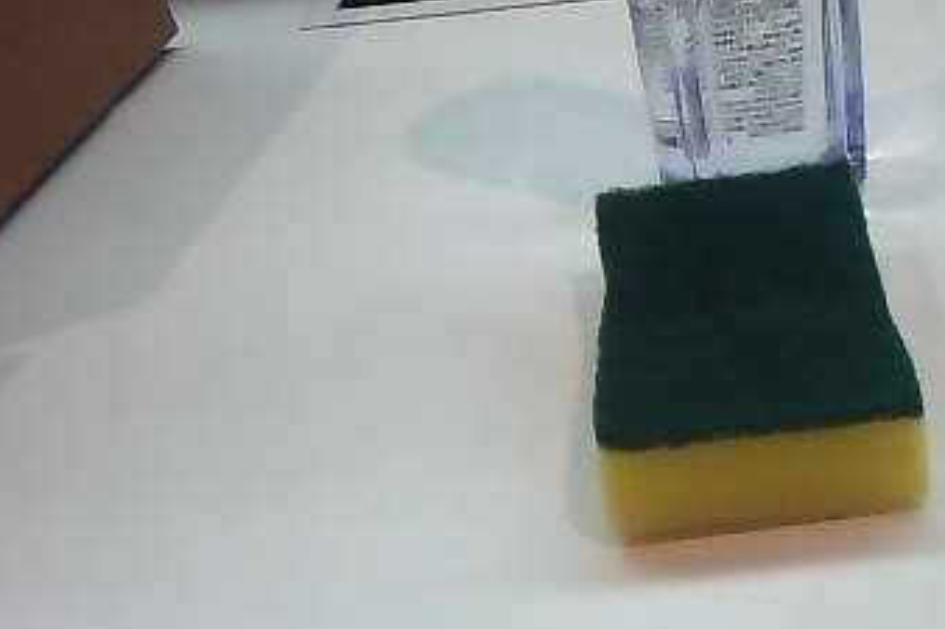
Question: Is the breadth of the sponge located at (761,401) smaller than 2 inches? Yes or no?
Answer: No.

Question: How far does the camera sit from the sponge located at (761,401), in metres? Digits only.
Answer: 0.267

